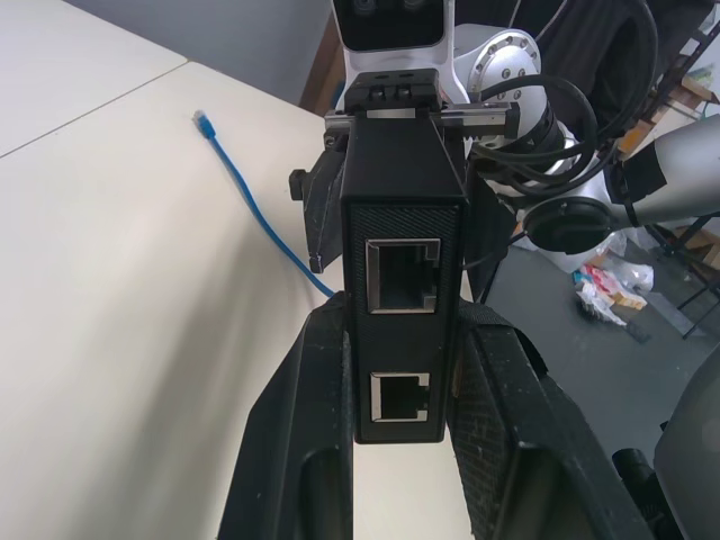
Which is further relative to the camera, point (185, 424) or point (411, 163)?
point (185, 424)

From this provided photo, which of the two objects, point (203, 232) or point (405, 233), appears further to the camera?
point (203, 232)

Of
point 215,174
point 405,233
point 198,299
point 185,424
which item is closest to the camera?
point 405,233

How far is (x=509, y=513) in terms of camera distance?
0.063 meters

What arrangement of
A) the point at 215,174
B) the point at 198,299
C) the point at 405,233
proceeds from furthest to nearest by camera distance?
1. the point at 215,174
2. the point at 198,299
3. the point at 405,233

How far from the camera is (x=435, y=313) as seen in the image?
7.9 centimetres

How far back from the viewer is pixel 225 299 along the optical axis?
295 millimetres

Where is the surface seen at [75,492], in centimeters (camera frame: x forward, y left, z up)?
(17.8, 11.5, -8.9)

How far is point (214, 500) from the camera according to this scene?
0.659 ft

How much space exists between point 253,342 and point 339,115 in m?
0.161

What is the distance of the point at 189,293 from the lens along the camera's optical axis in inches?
11.22

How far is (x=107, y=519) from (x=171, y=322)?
0.111 m

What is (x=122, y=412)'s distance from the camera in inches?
8.27

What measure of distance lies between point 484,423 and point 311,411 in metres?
0.026

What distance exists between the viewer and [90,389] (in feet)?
0.692

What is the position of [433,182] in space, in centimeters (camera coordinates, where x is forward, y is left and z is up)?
(7.7, -1.3, 1.6)

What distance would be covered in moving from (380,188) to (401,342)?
0.028 meters

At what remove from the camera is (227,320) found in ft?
0.928

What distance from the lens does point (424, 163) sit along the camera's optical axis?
0.086 metres

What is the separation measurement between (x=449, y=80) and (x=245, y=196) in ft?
0.825

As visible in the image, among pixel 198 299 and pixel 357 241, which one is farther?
pixel 198 299

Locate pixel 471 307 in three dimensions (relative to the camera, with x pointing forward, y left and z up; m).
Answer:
(0.086, -0.022, -0.007)

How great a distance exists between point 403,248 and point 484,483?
0.039 meters
